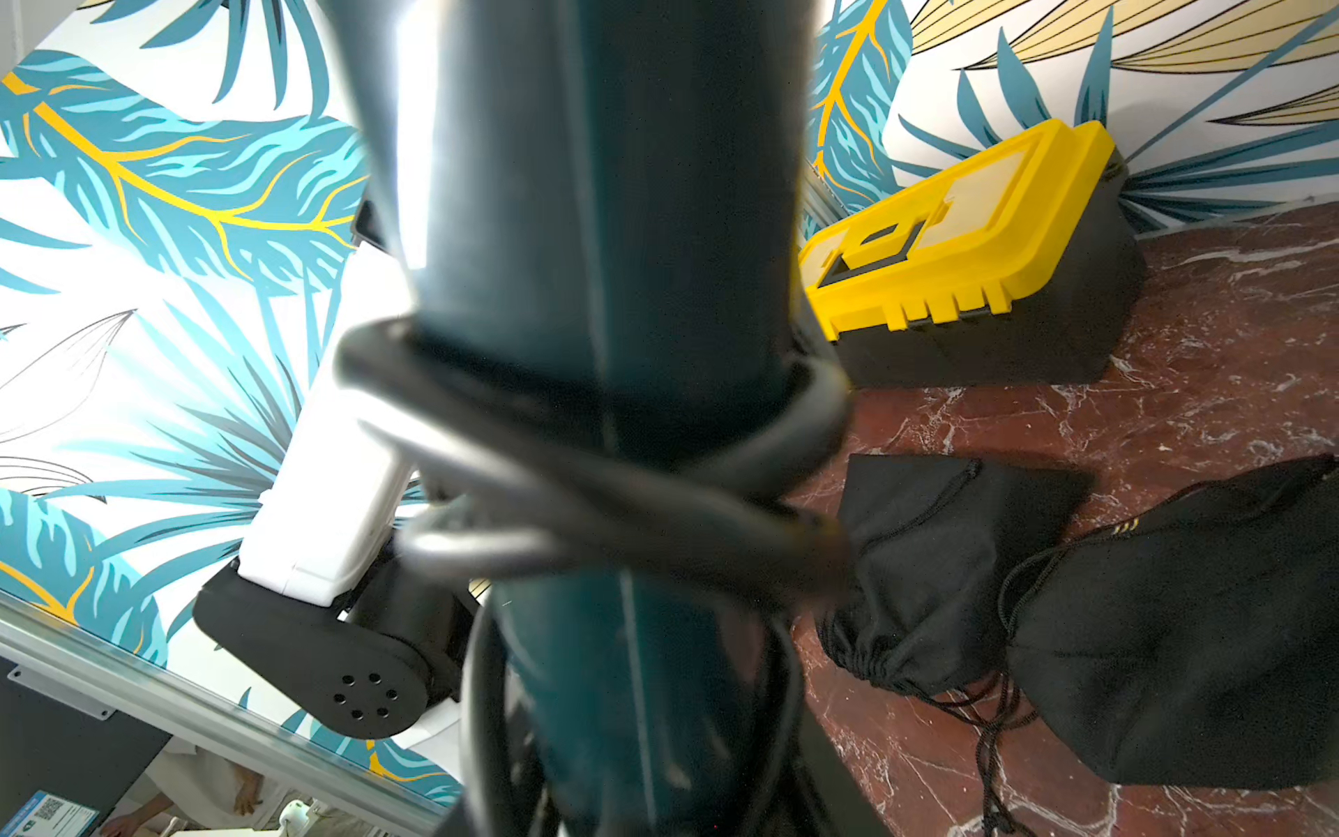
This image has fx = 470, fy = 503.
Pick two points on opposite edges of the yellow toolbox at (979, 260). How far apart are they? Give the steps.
Real size ≈ 22.5 cm
Edges: (939, 174), (1036, 381)
Apparent size = √((1036 - 939)² + (381 - 174)²) = 229 px
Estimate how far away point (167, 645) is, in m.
0.545
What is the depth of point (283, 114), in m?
0.523
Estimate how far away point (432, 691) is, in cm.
26.5
